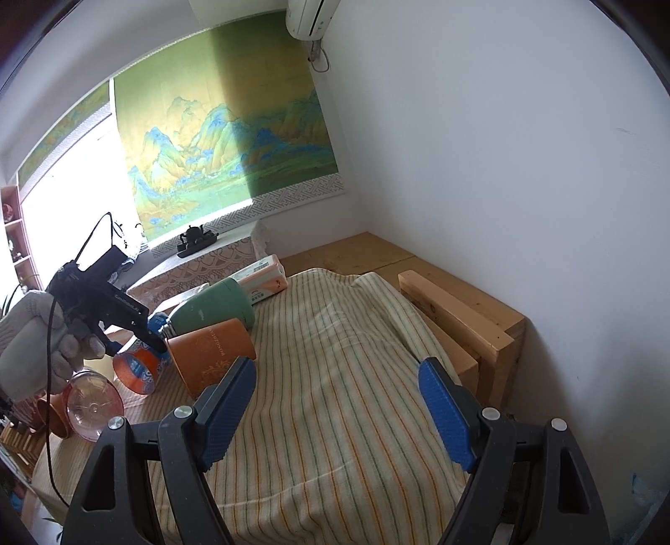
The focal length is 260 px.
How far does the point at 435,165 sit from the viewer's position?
2.611 ft

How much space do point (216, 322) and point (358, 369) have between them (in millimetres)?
175

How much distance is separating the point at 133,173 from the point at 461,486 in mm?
2098

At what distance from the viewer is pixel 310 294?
37.3 cm

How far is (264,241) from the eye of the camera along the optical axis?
135.8 cm

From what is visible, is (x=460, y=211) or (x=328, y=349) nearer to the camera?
(x=328, y=349)

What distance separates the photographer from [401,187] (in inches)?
43.47

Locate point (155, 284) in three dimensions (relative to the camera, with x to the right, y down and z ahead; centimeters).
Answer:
(-82.9, -2.9, 96.9)

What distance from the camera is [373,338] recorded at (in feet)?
0.858

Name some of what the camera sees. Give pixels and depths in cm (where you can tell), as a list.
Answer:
- wooden ledge [460,310]: 29.4 cm
- clear plastic cup [94,406]
- striped cloth [335,419]: 17.2 cm

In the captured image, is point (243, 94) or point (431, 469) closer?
point (431, 469)

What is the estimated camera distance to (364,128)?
1.198 meters

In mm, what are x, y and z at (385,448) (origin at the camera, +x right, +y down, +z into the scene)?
(32, 100, 141)

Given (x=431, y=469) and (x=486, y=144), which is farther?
(x=486, y=144)

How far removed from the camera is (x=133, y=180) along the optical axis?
1.264m

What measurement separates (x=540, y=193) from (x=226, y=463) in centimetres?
72.4

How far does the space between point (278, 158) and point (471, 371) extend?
5.524 feet

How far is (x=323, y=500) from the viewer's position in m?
0.115
